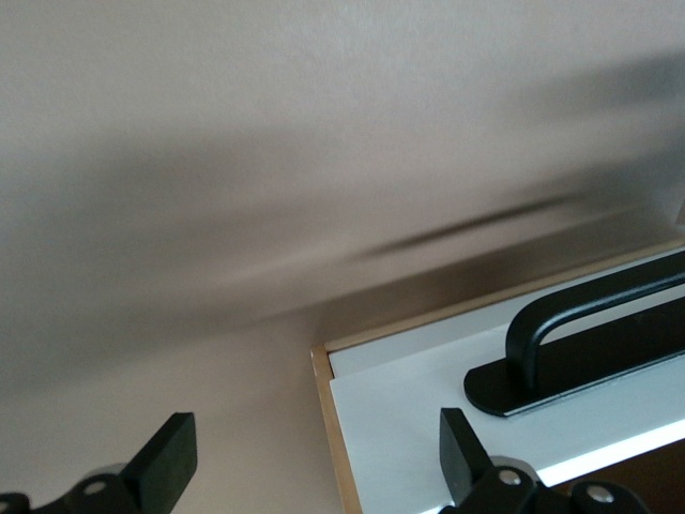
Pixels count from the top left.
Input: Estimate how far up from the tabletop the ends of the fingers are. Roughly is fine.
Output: The tool tip's height over the tabletop is 14 centimetres.
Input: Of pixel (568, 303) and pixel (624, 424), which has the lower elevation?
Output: Of pixel (568, 303) and pixel (624, 424), pixel (568, 303) is lower.
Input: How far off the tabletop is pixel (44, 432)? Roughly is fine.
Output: Pixel (44, 432) is 0 centimetres above the tabletop.
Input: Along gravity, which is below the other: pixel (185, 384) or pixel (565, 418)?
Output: The one that's lower is pixel (185, 384).
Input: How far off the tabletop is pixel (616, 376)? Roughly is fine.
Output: Relative to the tabletop, the height of pixel (616, 376) is 12 centimetres.
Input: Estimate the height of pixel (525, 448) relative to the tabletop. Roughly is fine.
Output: Relative to the tabletop, the height of pixel (525, 448) is 14 centimetres.
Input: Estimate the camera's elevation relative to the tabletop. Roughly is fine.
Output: The camera is 27 centimetres above the tabletop.
